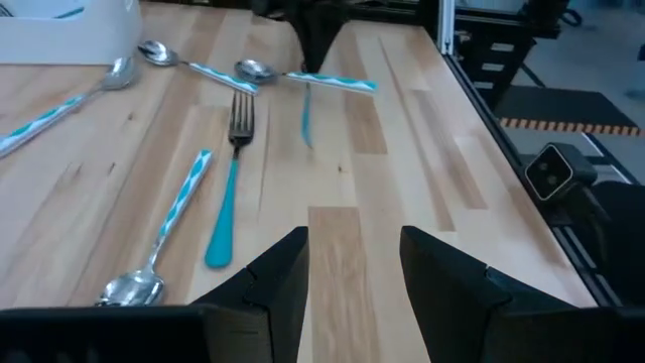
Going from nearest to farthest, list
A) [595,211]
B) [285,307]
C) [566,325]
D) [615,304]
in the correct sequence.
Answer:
[566,325], [285,307], [615,304], [595,211]

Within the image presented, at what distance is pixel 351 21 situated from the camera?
0.587 metres

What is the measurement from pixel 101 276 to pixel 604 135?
7.963 ft

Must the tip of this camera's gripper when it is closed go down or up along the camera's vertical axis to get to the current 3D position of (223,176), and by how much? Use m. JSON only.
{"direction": "up", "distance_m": 0.026}

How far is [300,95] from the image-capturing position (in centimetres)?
41.2

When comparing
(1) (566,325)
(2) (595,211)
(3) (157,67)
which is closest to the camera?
(1) (566,325)

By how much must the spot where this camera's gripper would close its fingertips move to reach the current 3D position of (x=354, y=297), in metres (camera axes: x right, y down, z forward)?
(0.011, 0.065, 0.132)

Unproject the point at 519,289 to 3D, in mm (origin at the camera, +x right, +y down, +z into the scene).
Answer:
(38, 21, 64)

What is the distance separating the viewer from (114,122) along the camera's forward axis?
0.340 metres

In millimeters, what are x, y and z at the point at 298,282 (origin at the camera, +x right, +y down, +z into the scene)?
(-7, 25, 83)

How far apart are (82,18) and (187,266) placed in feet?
1.049

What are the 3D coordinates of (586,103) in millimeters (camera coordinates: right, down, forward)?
(1674, -523, 2077)

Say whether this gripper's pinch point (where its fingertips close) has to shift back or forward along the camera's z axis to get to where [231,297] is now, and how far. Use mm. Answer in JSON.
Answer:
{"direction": "back", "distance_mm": 48}

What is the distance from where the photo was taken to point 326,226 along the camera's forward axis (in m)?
0.282

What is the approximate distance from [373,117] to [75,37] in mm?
359

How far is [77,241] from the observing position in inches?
9.69

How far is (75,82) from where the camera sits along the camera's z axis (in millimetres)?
378

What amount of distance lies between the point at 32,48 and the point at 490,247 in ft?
1.753

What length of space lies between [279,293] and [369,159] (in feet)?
0.956

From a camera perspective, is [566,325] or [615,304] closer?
[566,325]

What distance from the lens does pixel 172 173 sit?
11.89 inches

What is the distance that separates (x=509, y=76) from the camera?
0.696m

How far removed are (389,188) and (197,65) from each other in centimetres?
29.7

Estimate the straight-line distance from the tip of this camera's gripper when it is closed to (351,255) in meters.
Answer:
0.160

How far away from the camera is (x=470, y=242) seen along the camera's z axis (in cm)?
28.7

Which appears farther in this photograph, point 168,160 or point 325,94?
point 325,94

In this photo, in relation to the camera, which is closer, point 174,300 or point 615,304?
point 174,300
